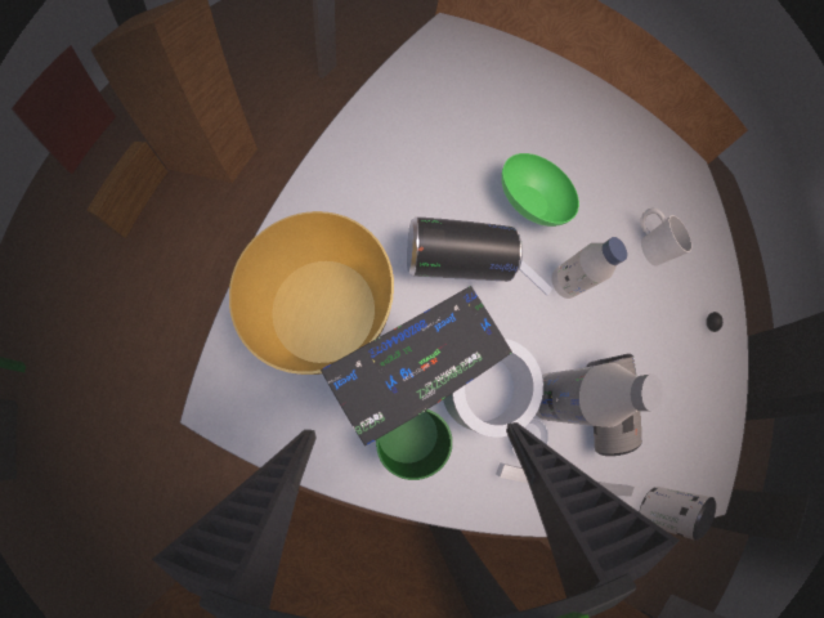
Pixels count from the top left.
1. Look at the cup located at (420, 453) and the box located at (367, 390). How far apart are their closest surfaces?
0.4 cm
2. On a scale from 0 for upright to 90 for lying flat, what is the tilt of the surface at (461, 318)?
90°
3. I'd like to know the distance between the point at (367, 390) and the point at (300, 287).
22.0 cm
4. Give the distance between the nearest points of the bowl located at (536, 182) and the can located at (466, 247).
4.2 cm
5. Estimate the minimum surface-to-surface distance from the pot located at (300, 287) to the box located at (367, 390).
0.7 cm
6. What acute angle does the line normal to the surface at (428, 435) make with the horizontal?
90°
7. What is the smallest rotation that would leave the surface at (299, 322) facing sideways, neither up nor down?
90°
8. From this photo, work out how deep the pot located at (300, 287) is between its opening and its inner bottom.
8.1 cm
